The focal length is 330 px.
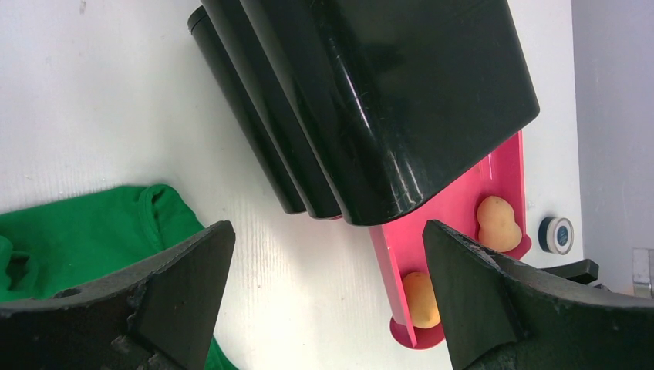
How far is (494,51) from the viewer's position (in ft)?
0.755

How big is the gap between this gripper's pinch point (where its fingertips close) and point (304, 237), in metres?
0.215

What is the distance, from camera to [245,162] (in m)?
0.330

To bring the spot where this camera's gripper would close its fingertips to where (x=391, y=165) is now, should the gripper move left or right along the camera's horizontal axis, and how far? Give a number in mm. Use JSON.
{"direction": "right", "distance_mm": 36}

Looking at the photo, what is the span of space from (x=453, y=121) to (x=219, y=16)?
6.99 inches

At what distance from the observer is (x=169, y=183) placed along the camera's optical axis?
0.972 feet

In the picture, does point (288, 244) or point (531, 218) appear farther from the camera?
point (531, 218)

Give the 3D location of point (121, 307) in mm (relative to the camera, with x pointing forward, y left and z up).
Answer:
(69, 44, -25)

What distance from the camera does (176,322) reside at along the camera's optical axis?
3.69 inches

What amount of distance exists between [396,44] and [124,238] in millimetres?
252

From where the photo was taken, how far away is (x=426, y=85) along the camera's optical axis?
20.0 centimetres

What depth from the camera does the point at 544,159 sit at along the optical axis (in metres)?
0.580

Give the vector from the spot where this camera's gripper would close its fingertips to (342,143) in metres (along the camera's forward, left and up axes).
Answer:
(0.045, -0.008, 0.043)

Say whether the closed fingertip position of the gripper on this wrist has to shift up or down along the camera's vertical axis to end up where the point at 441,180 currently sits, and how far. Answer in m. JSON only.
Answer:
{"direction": "up", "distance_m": 0.022}

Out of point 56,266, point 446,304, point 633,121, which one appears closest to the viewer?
point 446,304

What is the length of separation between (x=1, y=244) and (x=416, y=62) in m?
0.279

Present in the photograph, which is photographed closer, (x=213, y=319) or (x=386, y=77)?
(x=213, y=319)

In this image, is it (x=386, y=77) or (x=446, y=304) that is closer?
(x=446, y=304)

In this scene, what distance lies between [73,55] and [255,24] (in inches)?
6.92

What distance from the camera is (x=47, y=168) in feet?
0.837

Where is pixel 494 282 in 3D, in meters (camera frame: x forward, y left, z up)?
(0.085, -0.042, -0.025)

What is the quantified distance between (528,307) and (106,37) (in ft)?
1.122

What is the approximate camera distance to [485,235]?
296 mm

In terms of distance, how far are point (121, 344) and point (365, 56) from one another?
0.167 m

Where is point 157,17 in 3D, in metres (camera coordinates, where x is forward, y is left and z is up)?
(0.293, 0.155, 0.150)

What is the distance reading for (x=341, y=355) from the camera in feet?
1.252

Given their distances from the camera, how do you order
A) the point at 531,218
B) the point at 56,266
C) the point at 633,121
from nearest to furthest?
the point at 56,266 < the point at 531,218 < the point at 633,121
